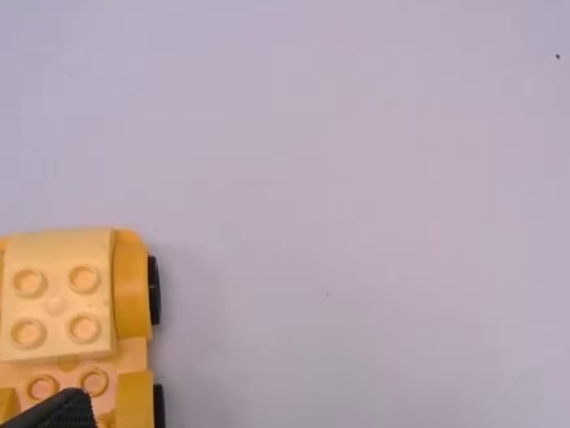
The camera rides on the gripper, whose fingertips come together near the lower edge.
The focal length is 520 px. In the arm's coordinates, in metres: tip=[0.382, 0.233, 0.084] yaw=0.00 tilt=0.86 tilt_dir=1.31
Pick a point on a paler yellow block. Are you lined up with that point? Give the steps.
Paler yellow block: pixel (60, 303)
Where the gripper would land, going straight down: (251, 421)
Error right in the picture ≈ -0.068 m
Error up in the picture ≈ 0.035 m
Picture right, in the arm's axes = (cos(yaw), sin(yaw)) = (cos(0.00), sin(0.00)) = (1.000, 0.000)
Picture up, in the arm's axes = (-sin(yaw), cos(yaw)) = (0.000, 1.000)
Move = error right * picture right + error up * picture up = -0.068 * (1.000, 0.000) + 0.035 * (0.000, 1.000) = (-0.068, 0.035) m
New position = tip + move = (0.382, 0.233) + (-0.068, 0.035) = (0.314, 0.268) m
Length of the move = sqrt((-0.068)^2 + 0.035^2) = 0.076 m
Lined up (within 0.02 m)? 0.076 >= 0.02, so no
